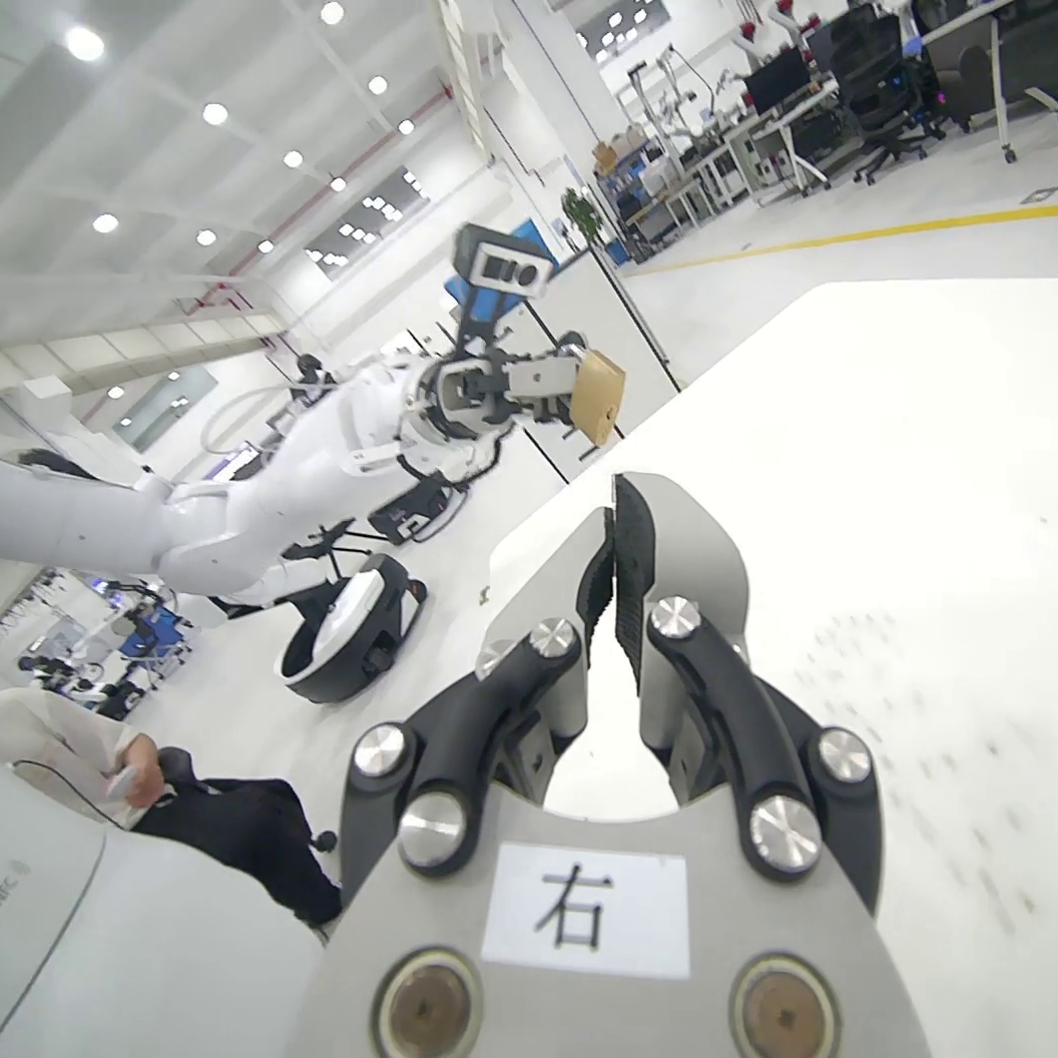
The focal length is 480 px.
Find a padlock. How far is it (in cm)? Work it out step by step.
Pixel: (596, 394)
Endpoints: (572, 392), (621, 404)
Span in pixels = √((621 - 572)² + (404 - 392)²) = 50 px
True span ≈ 3.0 cm
Depth = focal length · true span / span in pixels = 480 · 3.0 / 50 = 28.8 cm
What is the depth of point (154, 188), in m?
4.045
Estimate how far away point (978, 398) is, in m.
0.329
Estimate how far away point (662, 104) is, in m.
5.393
